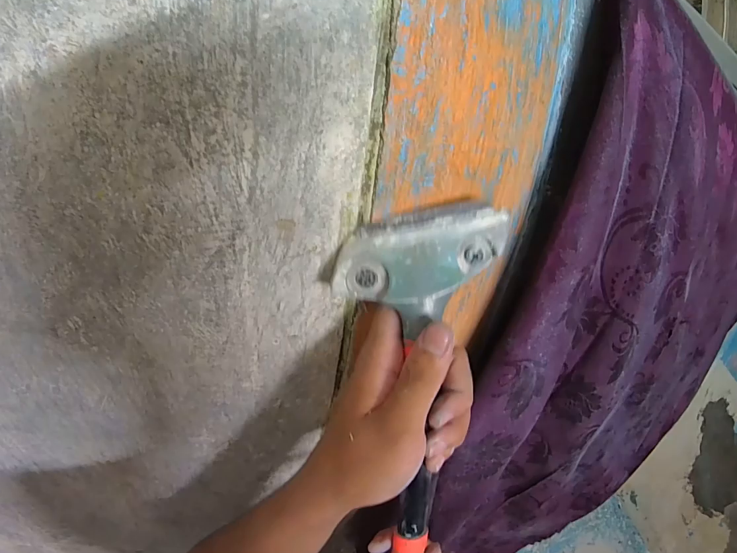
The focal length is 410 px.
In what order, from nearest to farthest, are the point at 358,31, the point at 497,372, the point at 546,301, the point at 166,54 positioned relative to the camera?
1. the point at 166,54
2. the point at 358,31
3. the point at 546,301
4. the point at 497,372

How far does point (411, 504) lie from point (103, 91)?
0.281 m

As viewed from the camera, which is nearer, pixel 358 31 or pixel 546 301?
pixel 358 31

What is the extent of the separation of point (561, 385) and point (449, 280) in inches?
11.10

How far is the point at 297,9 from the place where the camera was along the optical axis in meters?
0.145

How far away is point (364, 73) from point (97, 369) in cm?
23.0

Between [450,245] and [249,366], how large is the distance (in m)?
0.145

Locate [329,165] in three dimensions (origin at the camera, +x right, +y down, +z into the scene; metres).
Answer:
(-0.018, -0.054, 0.192)

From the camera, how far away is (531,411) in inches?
12.56

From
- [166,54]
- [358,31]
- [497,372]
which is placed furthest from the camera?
[497,372]

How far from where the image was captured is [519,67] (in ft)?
0.651

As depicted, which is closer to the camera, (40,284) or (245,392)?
(40,284)

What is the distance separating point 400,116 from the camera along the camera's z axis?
191 mm

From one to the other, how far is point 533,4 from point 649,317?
0.306m

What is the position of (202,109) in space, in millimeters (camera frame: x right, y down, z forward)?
(-70, -73, 155)

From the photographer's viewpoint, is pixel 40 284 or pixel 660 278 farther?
pixel 660 278

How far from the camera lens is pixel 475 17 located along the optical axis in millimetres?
172

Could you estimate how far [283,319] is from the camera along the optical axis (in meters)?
0.237

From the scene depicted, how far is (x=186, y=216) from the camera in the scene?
180 mm

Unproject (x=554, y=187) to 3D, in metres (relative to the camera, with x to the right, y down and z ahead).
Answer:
(0.137, -0.062, 0.267)

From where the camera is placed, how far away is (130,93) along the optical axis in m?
0.138

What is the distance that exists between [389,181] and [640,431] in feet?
2.265

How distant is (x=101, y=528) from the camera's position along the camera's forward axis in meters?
0.334
